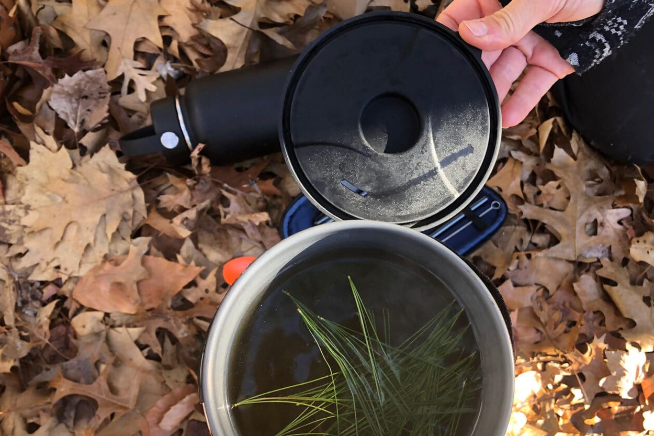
Need the closer of the pot rim and the black pot lid to the camera.
[a] the black pot lid [b] the pot rim
Answer: [b]
Does the pot filled with dark liquid sit beyond the 0.8 m mark from the camera?
[a] No [b] Yes
Answer: [a]
the depth at the surface at [211, 295]?
[a] 0.925 m [b] 0.449 m
Answer: [b]
How far from the camera would you say the pine needle bundle is?
[a] 0.331 m [b] 0.090 m [c] 0.172 m [d] 0.636 m
Answer: [a]
How far away from the viewer does the surface at [601, 144] sit?
[a] 0.060 m [b] 0.494 m [c] 0.245 m [d] 0.122 m
Answer: [b]
Distance of the surface at [142, 277] from the lens?
[a] 0.278 m [b] 0.695 m [c] 0.176 m [d] 0.440 m
Answer: [d]
Camera distance of the surface at [21, 246]?
[a] 0.434 m [b] 0.633 m [c] 0.297 m
Answer: [a]
The black pot lid near [391, 120] is how far from the pot rim near [224, 406]?
[a] 0.057 m [b] 0.099 m [c] 0.172 m
Answer: [c]
